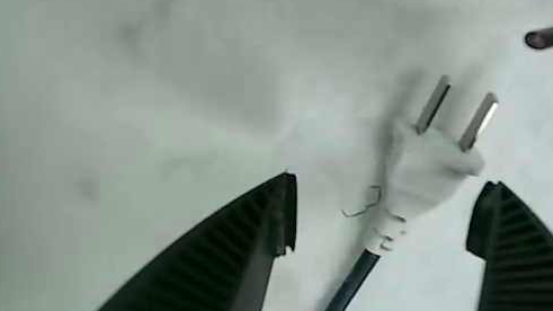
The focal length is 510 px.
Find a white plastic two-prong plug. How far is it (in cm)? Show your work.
Pixel: (427, 162)
Endpoints: (387, 159), (466, 178)
Size in the image = sqrt((466 - 387)^2 + (178 - 159)^2) = 81 px
True size ≈ 2.1 cm
Depth = focal length * true size / size in the image = 510 * 2.1 / 81 = 13.2 cm
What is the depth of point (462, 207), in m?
0.145
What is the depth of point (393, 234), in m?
0.143
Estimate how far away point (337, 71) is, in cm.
13.1
